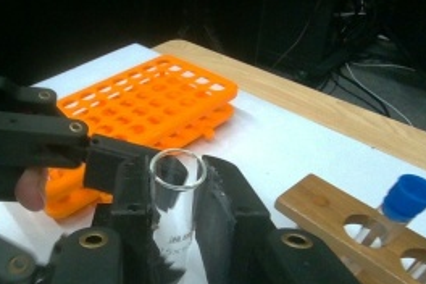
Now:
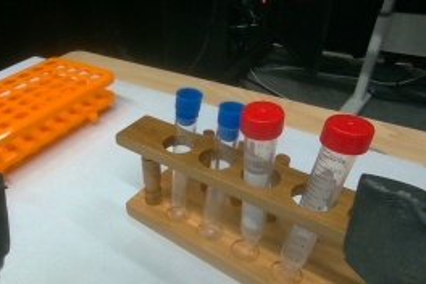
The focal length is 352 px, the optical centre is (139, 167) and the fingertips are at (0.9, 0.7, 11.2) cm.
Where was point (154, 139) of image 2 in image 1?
[330, 217]
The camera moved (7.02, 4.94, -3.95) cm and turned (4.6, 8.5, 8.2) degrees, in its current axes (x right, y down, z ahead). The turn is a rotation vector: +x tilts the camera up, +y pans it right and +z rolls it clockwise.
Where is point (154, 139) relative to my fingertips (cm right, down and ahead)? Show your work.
In image 1: (330, 217)
Lens distortion: small
Without the rotation = (330, 217) rotated by (-4.6, -8.5, -8.2) degrees = (276, 219)
Disparity in x = 276 − 154 = 122 px
Pixels from centre = 276 − 139 = 137 px
Depth = (focal length × move right − pixels from centre × move ahead) ÷ disparity = (352 × 7.02 − 137 × (-3.95)) ÷ 122 = (2471.04 − (-541.15)) ÷ 122 = 3012.19 ÷ 122 = 24.7 cm
Right of the camera = (x − centre x) × depth ÷ focal length = (154 − 139) × 24.7 ÷ 352 = 1.1 cm
Down from the camera = (y − centre y) × depth ÷ focal length = (139 − 167) × 24.7 ÷ 352 = -2.0 cm
Offset = (right, down, depth) − fingertips = (1.1, -2.0, 24.7) − (0.9, 0.7, 11.2) = (0.2, -2.7, 13.5) cm
If I closed now, would that point be between the fingertips? no
